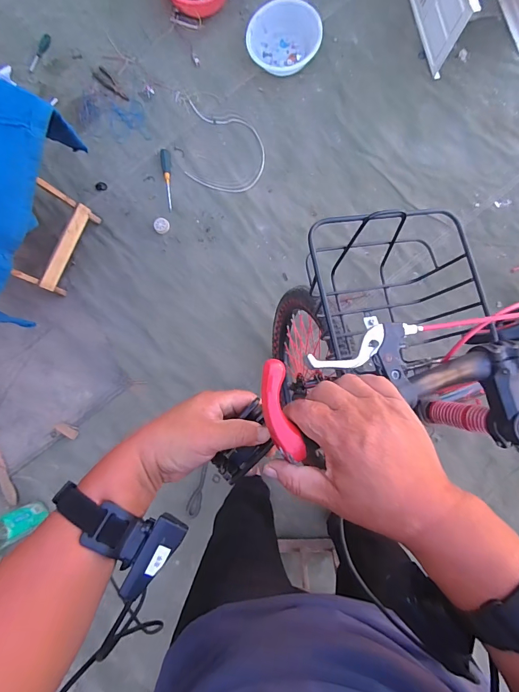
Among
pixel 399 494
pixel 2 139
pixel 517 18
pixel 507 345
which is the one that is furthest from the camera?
pixel 517 18

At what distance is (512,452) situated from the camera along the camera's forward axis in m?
1.08

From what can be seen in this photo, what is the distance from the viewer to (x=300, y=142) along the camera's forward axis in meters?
1.21

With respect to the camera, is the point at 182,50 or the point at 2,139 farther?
the point at 182,50

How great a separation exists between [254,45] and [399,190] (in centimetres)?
67.8

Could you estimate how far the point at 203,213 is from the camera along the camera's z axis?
3.993 feet

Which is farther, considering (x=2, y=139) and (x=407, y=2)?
(x=407, y=2)

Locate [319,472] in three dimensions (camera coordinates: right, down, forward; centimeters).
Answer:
(4.7, 10.0, 28.7)

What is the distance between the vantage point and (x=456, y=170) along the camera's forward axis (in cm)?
115.6

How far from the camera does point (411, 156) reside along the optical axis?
1.17 metres

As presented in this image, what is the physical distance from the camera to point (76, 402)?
122.7 centimetres

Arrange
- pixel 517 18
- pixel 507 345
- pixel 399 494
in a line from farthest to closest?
pixel 517 18, pixel 507 345, pixel 399 494

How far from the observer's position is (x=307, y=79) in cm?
120.5

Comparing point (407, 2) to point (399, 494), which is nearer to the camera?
point (399, 494)

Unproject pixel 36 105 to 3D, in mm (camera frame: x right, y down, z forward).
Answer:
(-461, -498, 750)

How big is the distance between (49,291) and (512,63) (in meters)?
1.67

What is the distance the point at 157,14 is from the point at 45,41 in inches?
15.25

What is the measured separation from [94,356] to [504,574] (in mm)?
1237

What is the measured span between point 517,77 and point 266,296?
1.06m

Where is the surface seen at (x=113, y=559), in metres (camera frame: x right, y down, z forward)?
(-0.126, 0.184, 0.313)

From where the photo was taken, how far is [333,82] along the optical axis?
1197 millimetres

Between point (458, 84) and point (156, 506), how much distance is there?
1.65 m

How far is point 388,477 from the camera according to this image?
0.823 feet
